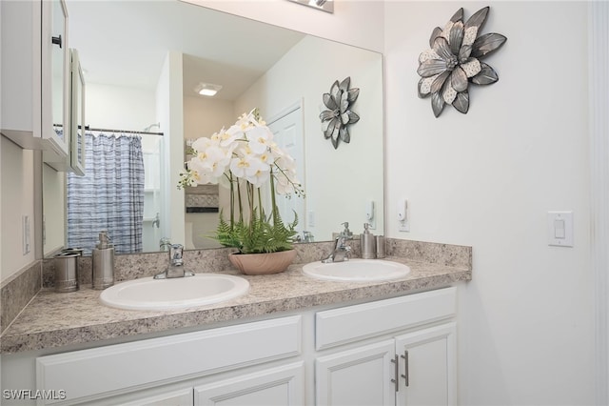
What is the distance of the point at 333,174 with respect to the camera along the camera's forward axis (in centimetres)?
181

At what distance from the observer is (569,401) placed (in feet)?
3.83

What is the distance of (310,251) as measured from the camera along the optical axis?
1.69m

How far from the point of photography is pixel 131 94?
1337mm

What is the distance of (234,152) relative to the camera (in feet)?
4.40

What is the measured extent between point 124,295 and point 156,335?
0.34 meters

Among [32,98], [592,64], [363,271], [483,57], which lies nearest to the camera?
[32,98]

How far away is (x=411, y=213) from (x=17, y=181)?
154 centimetres

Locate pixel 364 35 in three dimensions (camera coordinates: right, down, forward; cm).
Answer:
(32, -89, 187)

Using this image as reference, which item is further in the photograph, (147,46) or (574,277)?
(147,46)

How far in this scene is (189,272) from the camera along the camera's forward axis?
136 cm

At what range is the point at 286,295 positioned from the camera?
1060mm

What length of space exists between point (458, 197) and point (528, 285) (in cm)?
43

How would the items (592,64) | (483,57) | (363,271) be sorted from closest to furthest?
(592,64)
(483,57)
(363,271)

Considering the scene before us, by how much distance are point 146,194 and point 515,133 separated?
56.0 inches

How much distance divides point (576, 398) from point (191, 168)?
1.55 metres

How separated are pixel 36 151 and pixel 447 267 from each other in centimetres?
161

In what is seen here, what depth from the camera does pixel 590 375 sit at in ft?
3.64

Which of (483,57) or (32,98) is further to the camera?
(483,57)

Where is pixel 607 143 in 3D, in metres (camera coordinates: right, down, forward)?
(0.90, -0.18, 1.04)

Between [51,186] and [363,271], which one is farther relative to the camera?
[363,271]

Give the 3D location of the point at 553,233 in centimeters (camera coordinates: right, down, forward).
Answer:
(84, 10, 119)

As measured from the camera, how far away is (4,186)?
0.84m
